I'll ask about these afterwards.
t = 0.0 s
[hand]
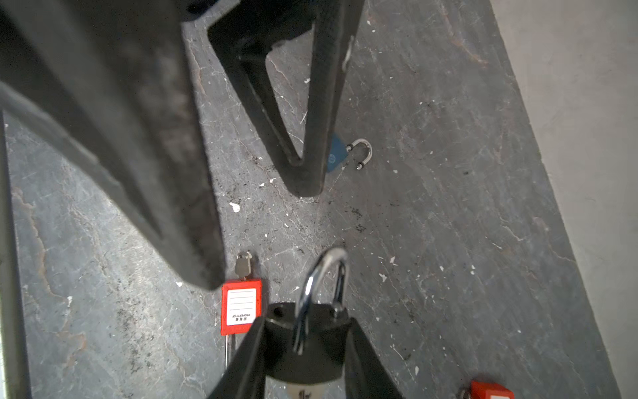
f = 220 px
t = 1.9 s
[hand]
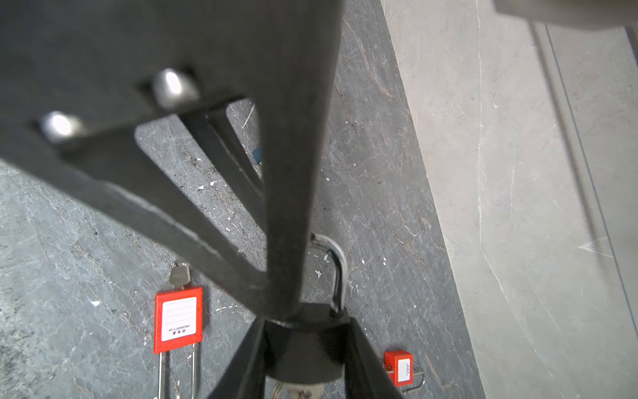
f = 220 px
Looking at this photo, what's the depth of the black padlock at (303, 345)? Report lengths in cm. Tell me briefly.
7.9 cm or so.
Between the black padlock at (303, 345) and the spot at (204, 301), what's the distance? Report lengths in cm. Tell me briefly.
Straight line: 19.5 cm.
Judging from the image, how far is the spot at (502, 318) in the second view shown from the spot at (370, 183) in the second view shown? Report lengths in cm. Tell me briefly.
It's about 39.5 cm.
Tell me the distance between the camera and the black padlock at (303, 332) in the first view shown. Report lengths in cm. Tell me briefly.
8.1 cm or so.
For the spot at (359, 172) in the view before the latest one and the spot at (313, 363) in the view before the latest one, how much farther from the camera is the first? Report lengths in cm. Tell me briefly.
Something like 21.3 cm.
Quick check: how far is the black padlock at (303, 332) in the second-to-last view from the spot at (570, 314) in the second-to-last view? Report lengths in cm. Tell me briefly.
approx 50.8 cm
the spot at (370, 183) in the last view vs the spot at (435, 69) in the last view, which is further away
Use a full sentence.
I'd go with the spot at (435, 69) in the last view.
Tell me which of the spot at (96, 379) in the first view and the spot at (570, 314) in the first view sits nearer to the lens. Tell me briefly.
The spot at (96, 379) in the first view is closer.
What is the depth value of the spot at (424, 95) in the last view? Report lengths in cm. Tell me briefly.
It's 50.7 cm away.
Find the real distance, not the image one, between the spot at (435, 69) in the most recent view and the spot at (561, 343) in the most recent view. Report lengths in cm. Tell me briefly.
About 54.1 cm.
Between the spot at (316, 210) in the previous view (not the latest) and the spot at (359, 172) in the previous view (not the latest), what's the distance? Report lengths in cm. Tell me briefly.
That's roughly 7.6 cm.
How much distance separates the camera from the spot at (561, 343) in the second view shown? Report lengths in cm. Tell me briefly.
40.3 cm.
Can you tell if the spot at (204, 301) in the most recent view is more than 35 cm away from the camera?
no
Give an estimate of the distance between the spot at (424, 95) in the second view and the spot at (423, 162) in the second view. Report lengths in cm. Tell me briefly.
About 14.0 cm, straight-line.
